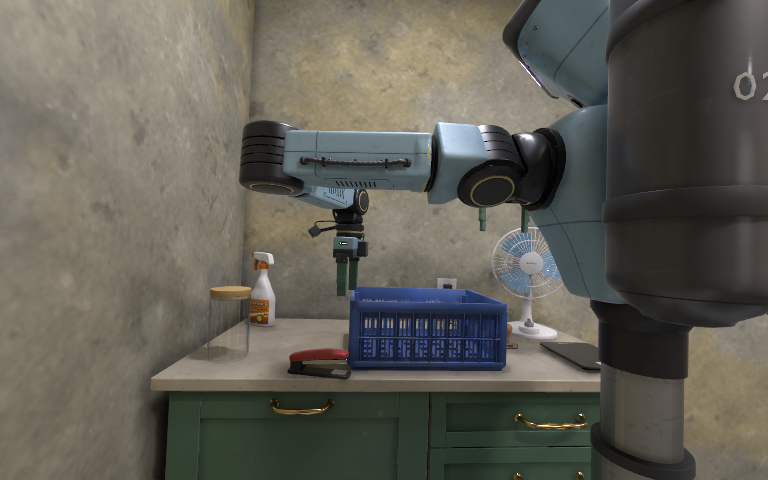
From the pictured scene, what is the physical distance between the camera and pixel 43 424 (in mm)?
497

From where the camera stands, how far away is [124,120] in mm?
641

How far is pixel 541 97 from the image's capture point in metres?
1.431

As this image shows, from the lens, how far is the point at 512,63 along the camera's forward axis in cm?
142.4

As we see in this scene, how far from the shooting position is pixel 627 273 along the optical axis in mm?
333

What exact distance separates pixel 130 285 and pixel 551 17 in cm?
92.2

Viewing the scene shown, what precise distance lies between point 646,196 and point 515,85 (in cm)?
131.9

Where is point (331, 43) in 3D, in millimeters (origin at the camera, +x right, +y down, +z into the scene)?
(-222, -831, 1366)

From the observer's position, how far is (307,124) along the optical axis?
135.0 cm

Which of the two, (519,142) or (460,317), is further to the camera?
(460,317)

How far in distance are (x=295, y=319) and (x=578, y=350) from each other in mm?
999

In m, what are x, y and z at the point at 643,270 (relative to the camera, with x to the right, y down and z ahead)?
(0.255, 0.030, 0.318)

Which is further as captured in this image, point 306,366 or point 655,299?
point 306,366

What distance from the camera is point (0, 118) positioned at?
422mm

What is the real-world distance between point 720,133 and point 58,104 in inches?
33.01

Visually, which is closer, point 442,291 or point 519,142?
point 519,142

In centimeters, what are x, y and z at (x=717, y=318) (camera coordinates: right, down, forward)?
(30.7, 7.2, 29.7)

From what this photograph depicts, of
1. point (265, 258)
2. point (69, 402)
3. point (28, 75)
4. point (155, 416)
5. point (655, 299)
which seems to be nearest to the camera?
point (655, 299)

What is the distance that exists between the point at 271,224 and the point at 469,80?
1.051 meters

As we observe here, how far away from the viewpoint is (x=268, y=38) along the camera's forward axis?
1346 mm

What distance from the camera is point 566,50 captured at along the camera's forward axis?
51.6 centimetres

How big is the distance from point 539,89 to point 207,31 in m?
1.303

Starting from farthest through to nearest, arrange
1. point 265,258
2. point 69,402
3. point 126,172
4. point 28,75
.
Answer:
point 265,258
point 126,172
point 69,402
point 28,75
